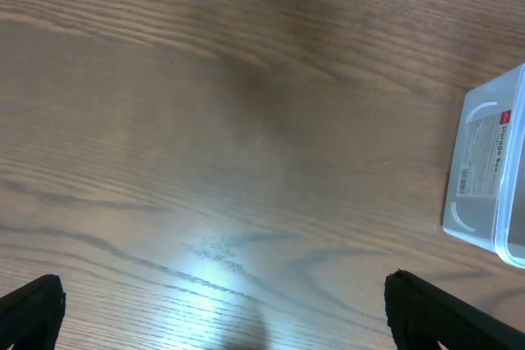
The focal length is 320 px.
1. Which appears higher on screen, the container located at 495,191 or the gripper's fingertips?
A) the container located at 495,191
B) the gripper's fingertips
A)
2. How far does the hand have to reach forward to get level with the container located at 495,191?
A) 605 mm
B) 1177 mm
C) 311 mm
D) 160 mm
D)
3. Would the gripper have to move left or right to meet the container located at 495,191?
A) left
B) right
B)
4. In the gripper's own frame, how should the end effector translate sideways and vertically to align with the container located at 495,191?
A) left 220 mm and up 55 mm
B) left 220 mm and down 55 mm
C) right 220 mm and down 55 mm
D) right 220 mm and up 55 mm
C)
